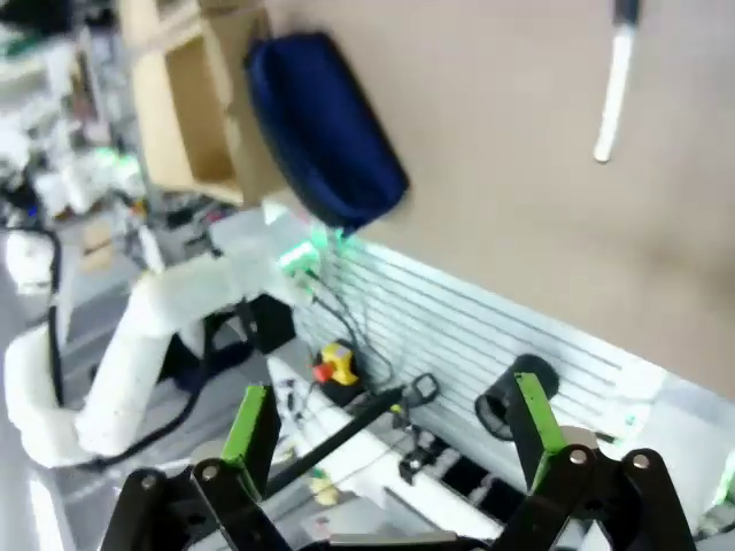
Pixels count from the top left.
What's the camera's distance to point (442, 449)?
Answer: Close to 77.3 centimetres.
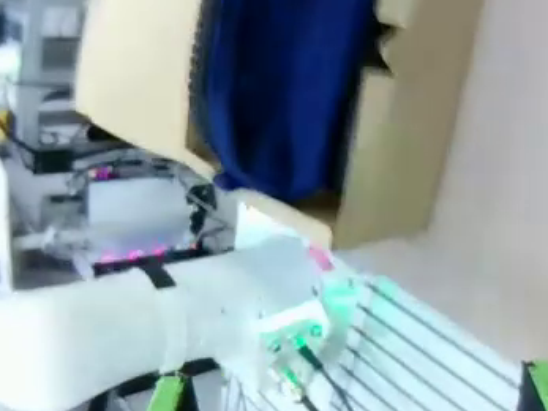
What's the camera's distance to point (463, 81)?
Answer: Close to 33.3 centimetres.
